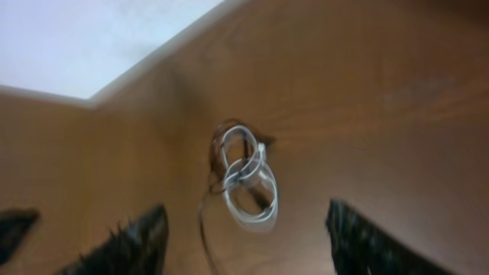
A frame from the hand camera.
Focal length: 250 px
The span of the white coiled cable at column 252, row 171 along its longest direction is 0.192 meters.
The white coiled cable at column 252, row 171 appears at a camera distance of 0.464 meters.
